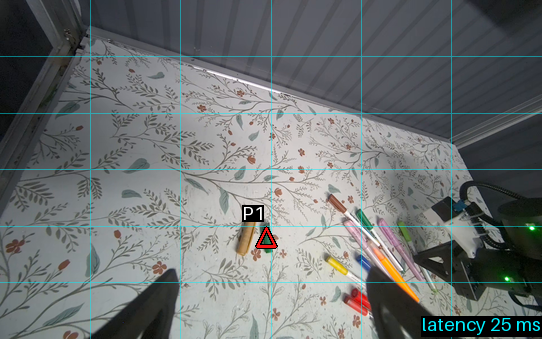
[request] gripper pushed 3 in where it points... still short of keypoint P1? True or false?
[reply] true
